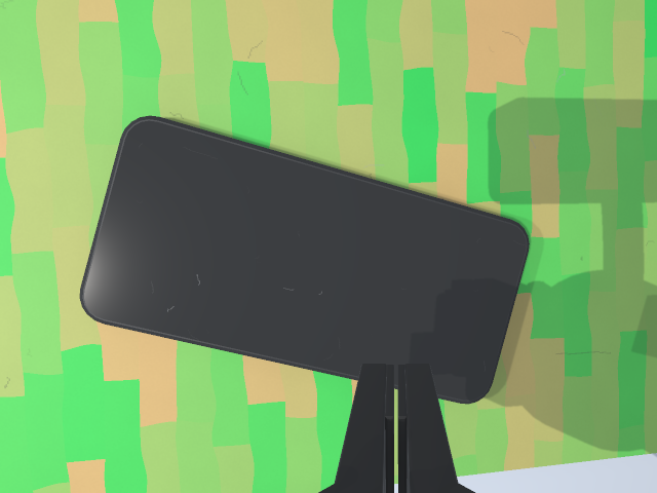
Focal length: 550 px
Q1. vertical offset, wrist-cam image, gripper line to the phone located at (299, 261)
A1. Up 0.2 inches.

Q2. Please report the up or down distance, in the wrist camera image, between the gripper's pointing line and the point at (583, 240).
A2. Up 0.2 inches.

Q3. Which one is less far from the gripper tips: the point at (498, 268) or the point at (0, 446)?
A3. The point at (498, 268).

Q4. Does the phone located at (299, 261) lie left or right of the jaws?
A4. Left.

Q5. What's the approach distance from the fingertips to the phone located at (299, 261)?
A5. About 3.2 inches.

